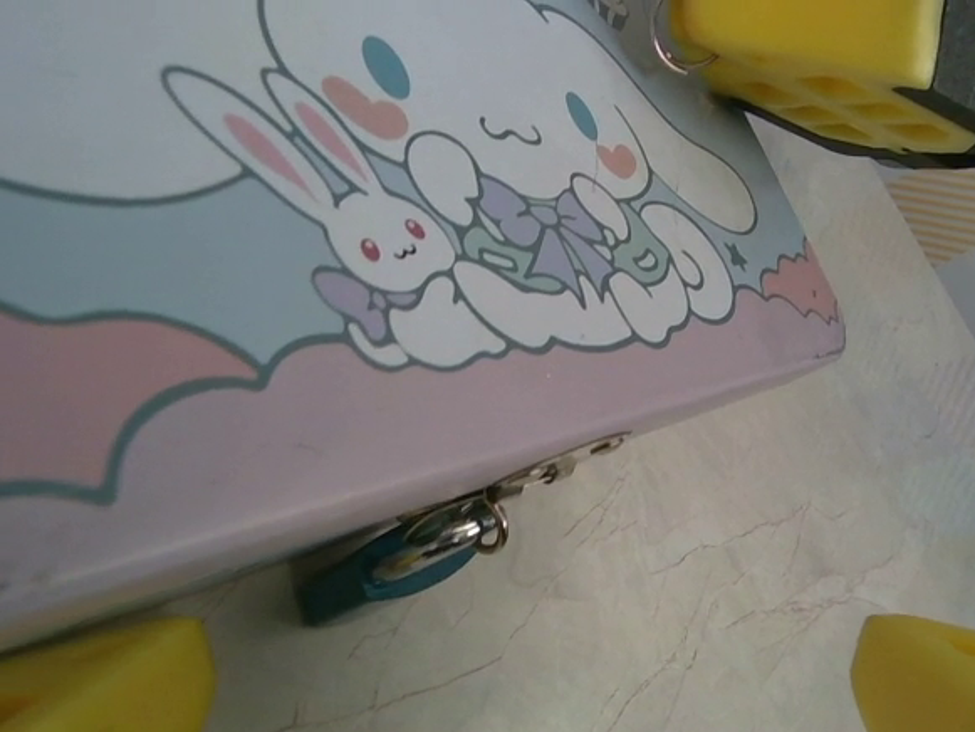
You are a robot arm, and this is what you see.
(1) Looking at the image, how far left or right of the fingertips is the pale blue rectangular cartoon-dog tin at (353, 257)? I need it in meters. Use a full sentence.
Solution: The TCP must translate sideways to align with the pale blue rectangular cartoon-dog tin, by 0.018 metres to the left.
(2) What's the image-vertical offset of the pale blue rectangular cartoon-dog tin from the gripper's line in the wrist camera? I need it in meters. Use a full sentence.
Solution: The up/down move of the end effector in its own frame that lines it up with the pale blue rectangular cartoon-dog tin is 0.057 metres up.
